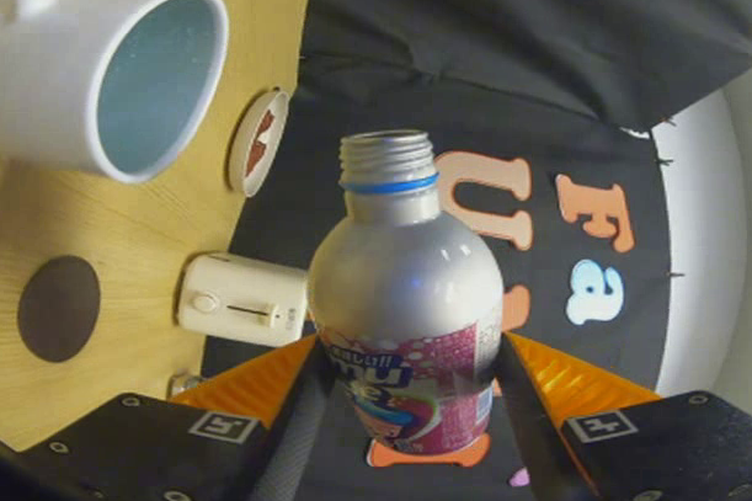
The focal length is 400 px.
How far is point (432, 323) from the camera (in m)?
0.104
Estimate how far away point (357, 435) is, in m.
0.675
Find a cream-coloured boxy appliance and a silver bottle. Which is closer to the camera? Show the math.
Cream-coloured boxy appliance: pixel (243, 296), depth ≈ 45.3 cm
Silver bottle: pixel (401, 277), depth ≈ 10.5 cm
Depths: 10.5 < 45.3
Closer to the camera: silver bottle
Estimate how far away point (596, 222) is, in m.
1.002
